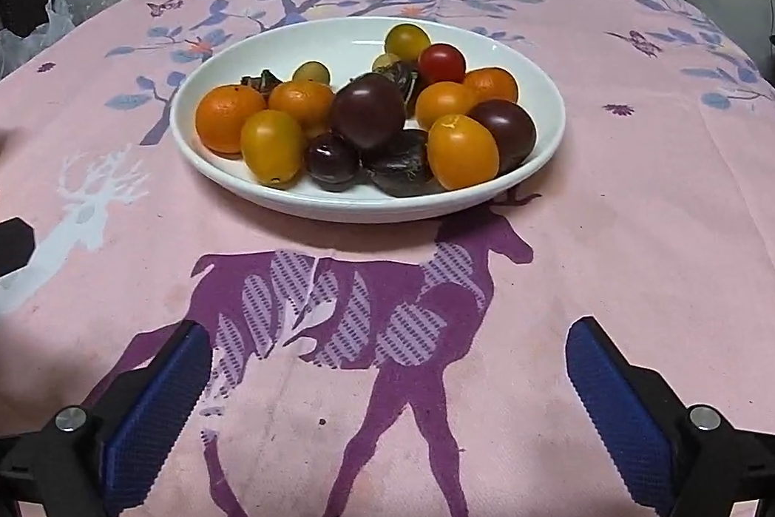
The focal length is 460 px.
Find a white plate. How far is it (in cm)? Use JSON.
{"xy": [543, 96], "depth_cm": 29.3}
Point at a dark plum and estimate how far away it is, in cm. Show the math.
Location: (367, 110)
Edges: (342, 139), (397, 84)
Size in the image = √((397 - 342)² + (139 - 84)²) = 78 px
Actual size ≈ 3.9 cm
Distance from the camera = focal length · actual size / size in the image = 460 · 3.9 / 78 = 23.0 cm
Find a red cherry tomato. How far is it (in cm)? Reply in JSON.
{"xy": [441, 62], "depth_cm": 28.3}
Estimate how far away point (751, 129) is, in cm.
29.4
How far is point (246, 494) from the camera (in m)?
0.13
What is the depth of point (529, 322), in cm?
18.6
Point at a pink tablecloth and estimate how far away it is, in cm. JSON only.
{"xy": [645, 254], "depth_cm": 21.0}
